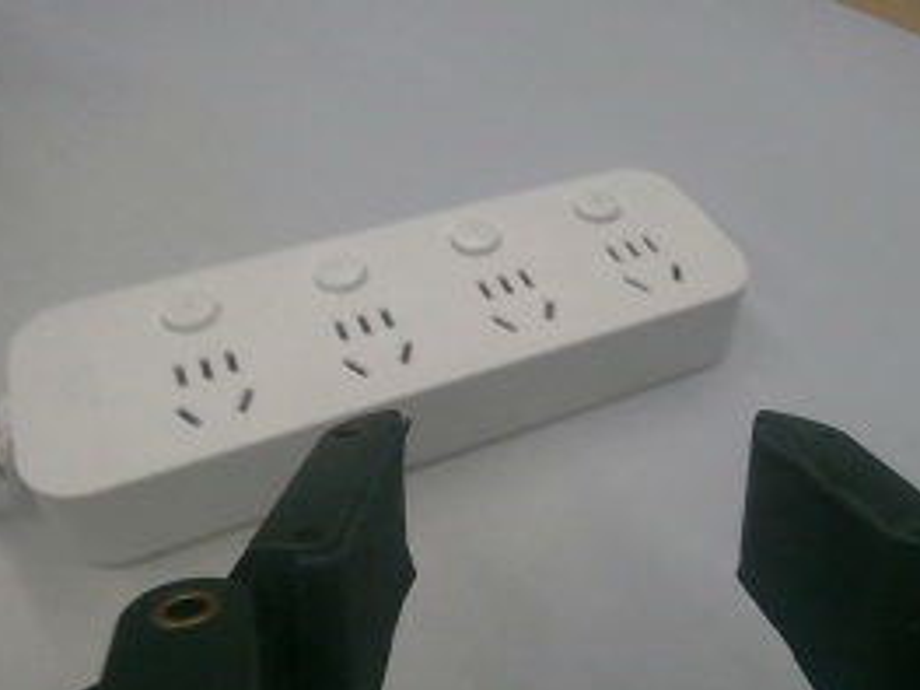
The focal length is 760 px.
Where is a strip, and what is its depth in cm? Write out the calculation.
Pixel: (383, 345)
Endpoints: (15, 452), (745, 270)
Apparent size = sqrt((745 - 15)^2 + (452 - 270)^2) = 752 px
Real size ≈ 20.0 cm
Depth = focal length * real size / apparent size = 760 * 20.0 / 752 = 20.2 cm
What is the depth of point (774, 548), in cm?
9.3
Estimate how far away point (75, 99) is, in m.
0.333
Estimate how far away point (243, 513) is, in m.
0.197
